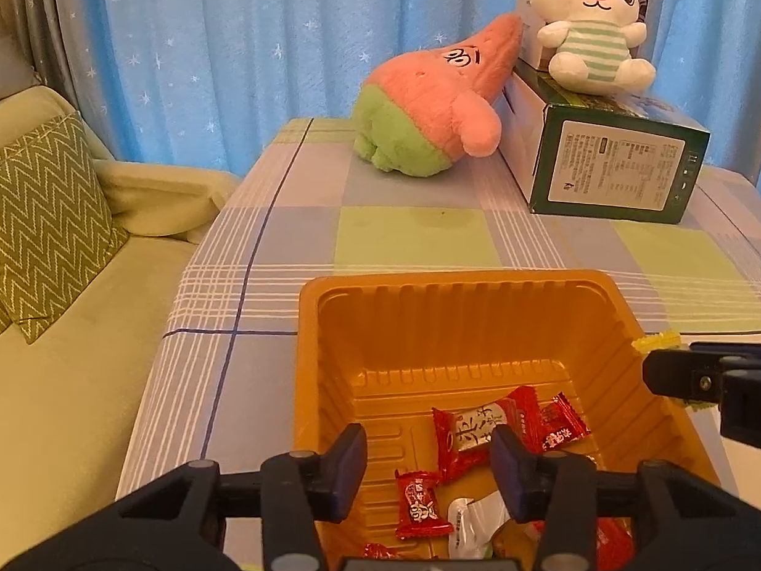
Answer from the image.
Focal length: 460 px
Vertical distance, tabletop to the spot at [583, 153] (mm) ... 75
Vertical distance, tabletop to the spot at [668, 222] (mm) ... 0
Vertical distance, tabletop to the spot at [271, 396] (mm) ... 0
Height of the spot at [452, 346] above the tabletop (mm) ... 18
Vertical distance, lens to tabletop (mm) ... 256
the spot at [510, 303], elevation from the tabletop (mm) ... 48
